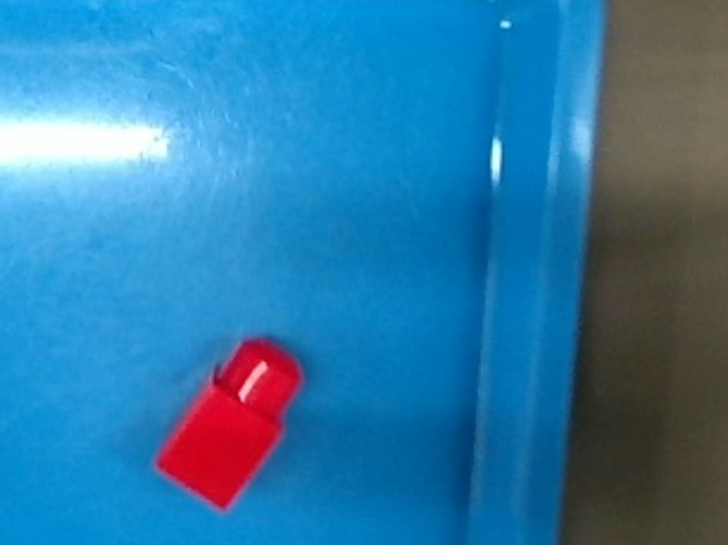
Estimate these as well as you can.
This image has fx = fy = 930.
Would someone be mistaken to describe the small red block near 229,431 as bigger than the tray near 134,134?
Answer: Yes.
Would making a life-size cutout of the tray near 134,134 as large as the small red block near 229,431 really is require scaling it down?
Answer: Yes.
